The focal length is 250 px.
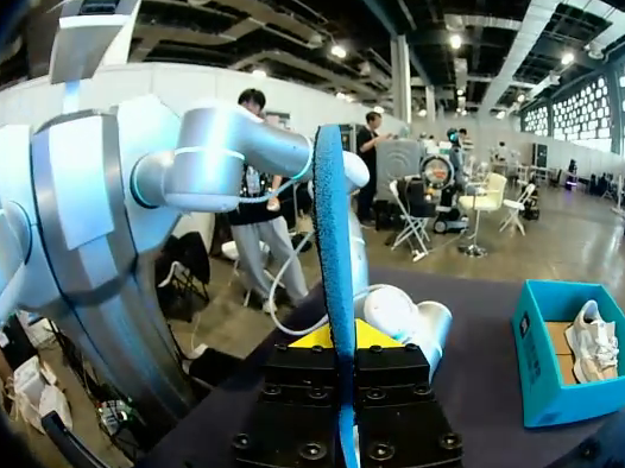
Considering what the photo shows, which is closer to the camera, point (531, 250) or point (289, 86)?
point (531, 250)

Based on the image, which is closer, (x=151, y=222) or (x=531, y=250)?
(x=151, y=222)

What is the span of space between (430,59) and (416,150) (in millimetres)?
4767

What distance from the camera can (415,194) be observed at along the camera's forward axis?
249.2cm

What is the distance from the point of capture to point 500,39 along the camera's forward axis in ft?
10.317

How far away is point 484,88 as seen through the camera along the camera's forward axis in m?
4.921

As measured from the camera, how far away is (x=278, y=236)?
178.8 centimetres

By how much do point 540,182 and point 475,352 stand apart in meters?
7.005

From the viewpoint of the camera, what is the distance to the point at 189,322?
72.40 inches

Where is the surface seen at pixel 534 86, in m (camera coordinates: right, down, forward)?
(5.894, -4.151, 3.876)

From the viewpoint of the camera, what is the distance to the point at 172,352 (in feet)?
2.366

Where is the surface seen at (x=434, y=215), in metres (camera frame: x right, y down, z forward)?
(1.362, -0.207, 2.574)

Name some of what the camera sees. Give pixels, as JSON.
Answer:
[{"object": "insole", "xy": [334, 270]}]

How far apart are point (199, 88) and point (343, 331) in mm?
3384

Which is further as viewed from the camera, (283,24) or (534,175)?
(534,175)

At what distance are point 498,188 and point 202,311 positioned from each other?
3.198 meters

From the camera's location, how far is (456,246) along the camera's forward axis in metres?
2.738

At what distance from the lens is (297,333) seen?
594mm
